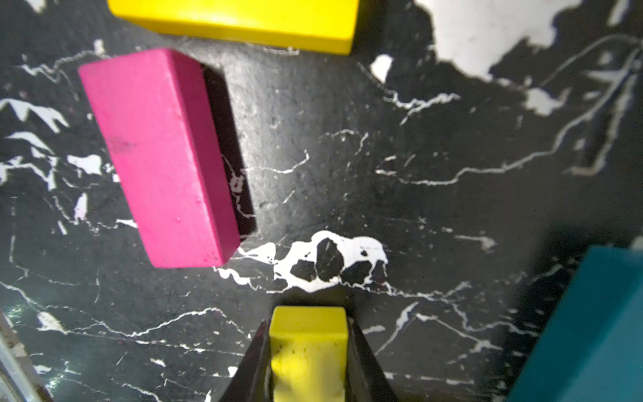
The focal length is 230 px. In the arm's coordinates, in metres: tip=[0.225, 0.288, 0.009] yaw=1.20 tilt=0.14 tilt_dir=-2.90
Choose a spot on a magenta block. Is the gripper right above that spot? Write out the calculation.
Magenta block: at (159, 157)
Spot straight below the gripper: (313, 332)
Offset right in the picture ≈ -0.044 m
Offset up in the picture ≈ 0.070 m
Picture right, in the arm's axes = (cos(yaw), sin(yaw)) = (cos(1.20), sin(1.20)) = (0.362, 0.932)
Picture up, in the arm's axes = (-sin(yaw), cos(yaw)) = (-0.932, 0.362)
Move = offset right × picture right + offset up × picture up = -0.044 × (0.362, 0.932) + 0.070 × (-0.932, 0.362) = (-0.081, -0.016) m
Goal = tip + move = (0.225, 0.288) + (-0.081, -0.016) = (0.144, 0.272) m
Length of the move = √((-0.081)² + (-0.016)²) = 0.083 m
Lined up (within 0.02 m)? 0.083 ≥ 0.02, so no
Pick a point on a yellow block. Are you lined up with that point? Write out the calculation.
Yellow block: at (308, 334)
Spot straight below the gripper: (313, 332)
Offset right in the picture ≈ -0.001 m
Offset up in the picture ≈ 0.014 m
Picture right, in the arm's axes = (cos(yaw), sin(yaw)) = (cos(1.20), sin(1.20)) = (0.362, 0.932)
Picture up, in the arm's axes = (-sin(yaw), cos(yaw)) = (-0.932, 0.362)
Move = offset right × picture right + offset up × picture up = -0.001 × (0.362, 0.932) + 0.014 × (-0.932, 0.362) = (-0.013, 0.004) m
Goal = tip + move = (0.225, 0.288) + (-0.013, 0.004) = (0.212, 0.292) m
Length of the move = √((-0.013)² + 0.004²) = 0.014 m
Lined up (within 0.02 m)? 0.014 < 0.02, so yes
